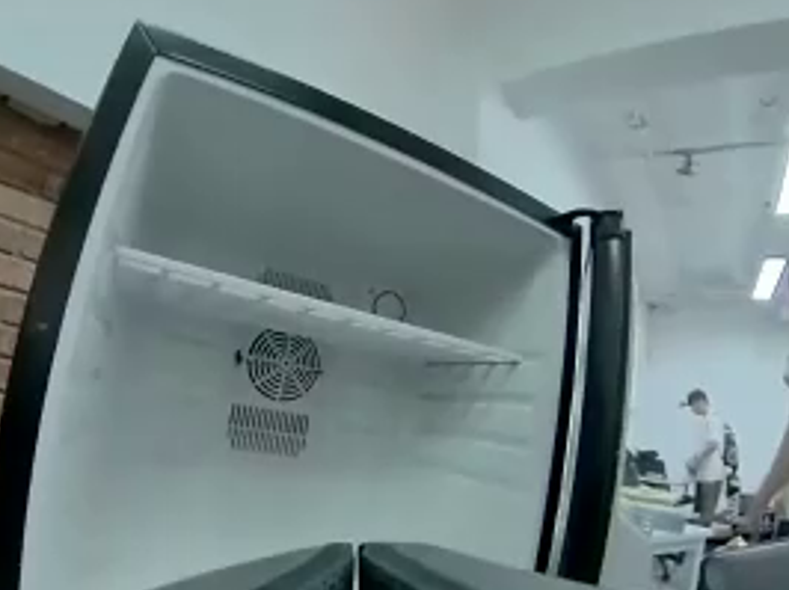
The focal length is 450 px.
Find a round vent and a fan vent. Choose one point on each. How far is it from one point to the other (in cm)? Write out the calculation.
Round vent: pixel (280, 366), depth ≈ 46.4 cm
Fan vent: pixel (256, 428), depth ≈ 45.7 cm
Offset across the image ≈ 7.0 cm
Depth offset = 46.4 − 45.7 = 0.7 cm
Distance = √(offset across the image² + depth offset²) = √(7.0² + 0.7²) = 7.0 cm
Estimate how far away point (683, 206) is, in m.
3.152
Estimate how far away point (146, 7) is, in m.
0.675
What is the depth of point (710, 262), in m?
3.807
